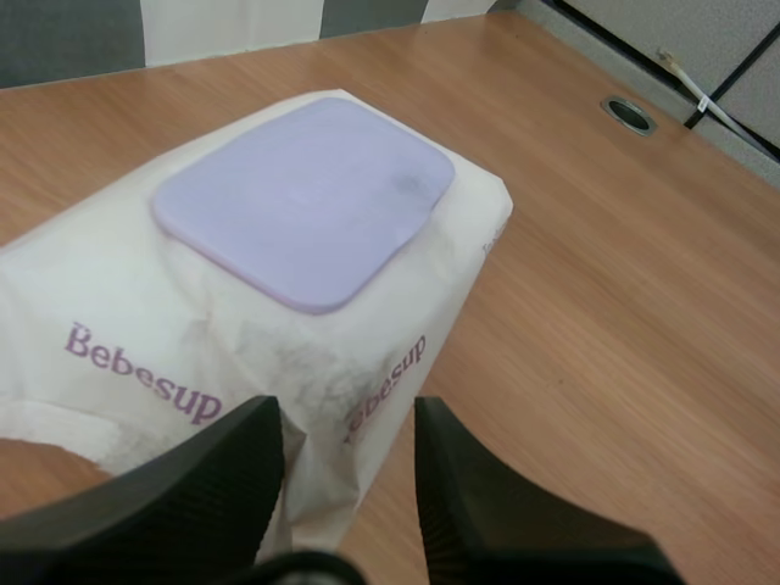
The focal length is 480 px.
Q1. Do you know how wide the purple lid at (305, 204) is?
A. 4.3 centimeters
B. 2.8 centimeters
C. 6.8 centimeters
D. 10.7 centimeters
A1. C

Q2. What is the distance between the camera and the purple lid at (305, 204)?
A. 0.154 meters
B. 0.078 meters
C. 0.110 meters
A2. A

